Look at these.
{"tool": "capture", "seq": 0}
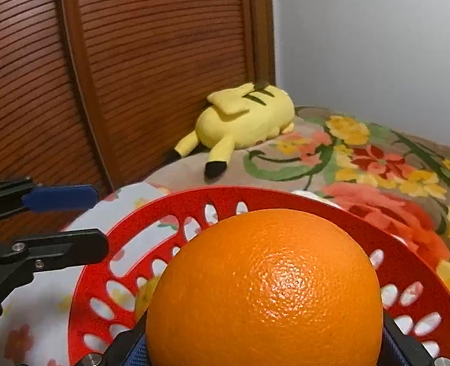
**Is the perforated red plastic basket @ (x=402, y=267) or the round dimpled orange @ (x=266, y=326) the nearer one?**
The round dimpled orange is the nearer one.

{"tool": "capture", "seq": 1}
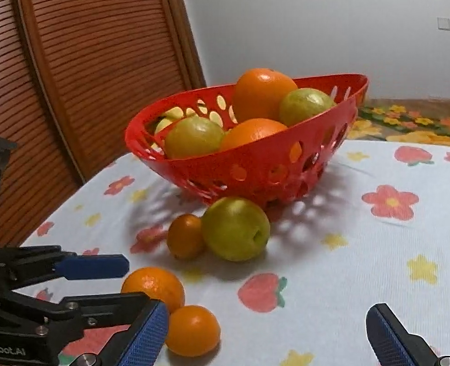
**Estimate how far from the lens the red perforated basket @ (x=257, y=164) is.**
About 186 mm.

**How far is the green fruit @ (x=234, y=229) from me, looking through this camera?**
The depth is 191 mm.

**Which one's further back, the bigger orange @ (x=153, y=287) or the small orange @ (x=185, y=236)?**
I think the small orange.

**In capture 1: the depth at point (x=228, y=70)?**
2194 mm.

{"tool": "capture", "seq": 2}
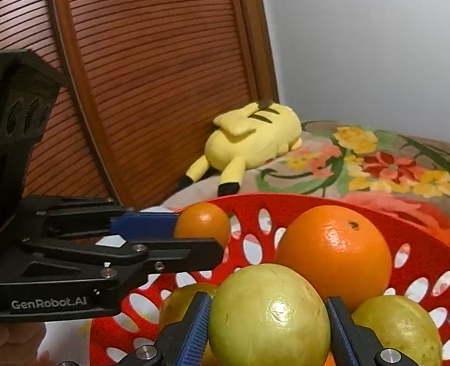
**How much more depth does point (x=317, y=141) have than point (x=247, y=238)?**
I'd say 849 mm.

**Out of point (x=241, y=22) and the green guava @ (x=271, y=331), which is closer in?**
The green guava @ (x=271, y=331) is the nearer one.

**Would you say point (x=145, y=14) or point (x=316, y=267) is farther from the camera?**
My answer is point (x=145, y=14).

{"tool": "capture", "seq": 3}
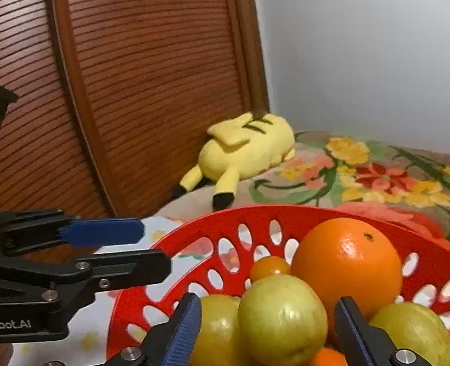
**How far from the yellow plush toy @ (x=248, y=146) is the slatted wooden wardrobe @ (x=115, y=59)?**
About 515 mm, straight-line.

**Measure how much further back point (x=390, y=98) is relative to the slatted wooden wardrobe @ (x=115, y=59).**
Depth difference is 859 mm.

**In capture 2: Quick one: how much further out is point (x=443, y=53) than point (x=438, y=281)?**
Roughly 1051 mm.

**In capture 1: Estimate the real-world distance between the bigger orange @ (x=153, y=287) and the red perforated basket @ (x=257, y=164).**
Best guess: 103 mm.

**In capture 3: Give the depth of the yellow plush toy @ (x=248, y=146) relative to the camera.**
944 mm or so.

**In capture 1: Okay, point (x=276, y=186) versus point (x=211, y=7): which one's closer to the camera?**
That would be point (x=276, y=186).

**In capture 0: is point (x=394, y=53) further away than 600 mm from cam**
yes

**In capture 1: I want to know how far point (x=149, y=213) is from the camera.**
The camera is 321 mm from point (x=149, y=213).

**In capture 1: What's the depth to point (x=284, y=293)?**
About 176 mm.

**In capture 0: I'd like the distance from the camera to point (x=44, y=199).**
Around 176 mm.

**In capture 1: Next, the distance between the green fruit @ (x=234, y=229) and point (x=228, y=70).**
I'd say 2219 mm.

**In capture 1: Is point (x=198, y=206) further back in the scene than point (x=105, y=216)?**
no

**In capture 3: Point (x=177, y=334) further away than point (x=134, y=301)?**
no

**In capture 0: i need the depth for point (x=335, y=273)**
I'd estimate 69 mm.

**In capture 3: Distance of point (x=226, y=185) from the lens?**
Around 849 mm.

